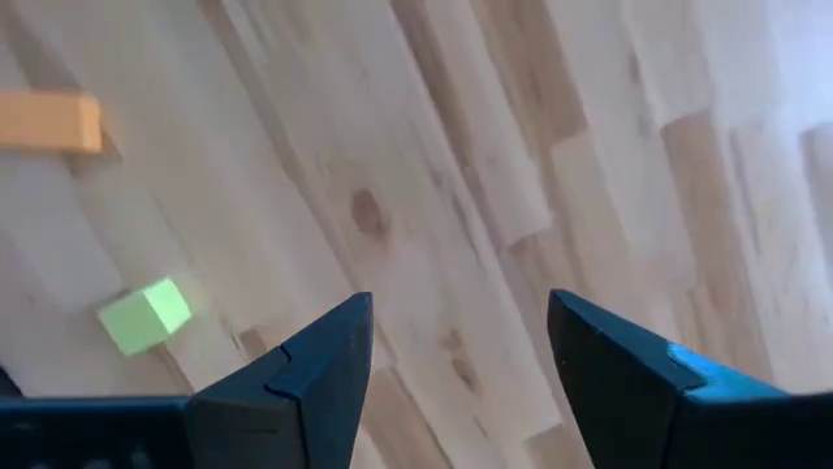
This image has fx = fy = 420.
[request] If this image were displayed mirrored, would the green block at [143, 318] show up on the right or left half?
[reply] Right
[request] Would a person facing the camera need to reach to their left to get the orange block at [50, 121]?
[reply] No
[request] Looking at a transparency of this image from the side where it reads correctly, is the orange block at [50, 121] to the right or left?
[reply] Left
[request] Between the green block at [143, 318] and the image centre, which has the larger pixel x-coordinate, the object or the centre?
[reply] The centre
